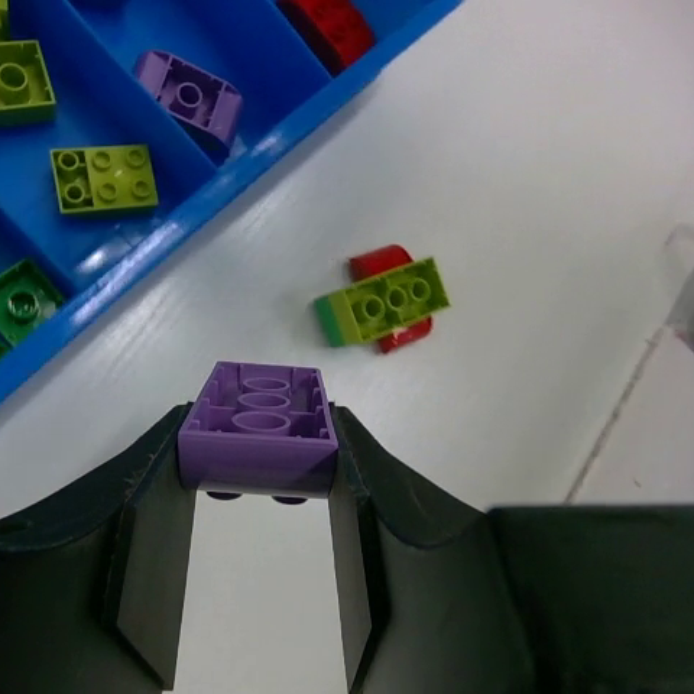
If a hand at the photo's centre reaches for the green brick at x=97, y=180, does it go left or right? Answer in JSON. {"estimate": "left"}
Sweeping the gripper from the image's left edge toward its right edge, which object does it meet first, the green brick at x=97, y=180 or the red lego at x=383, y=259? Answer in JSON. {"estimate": "the green brick"}
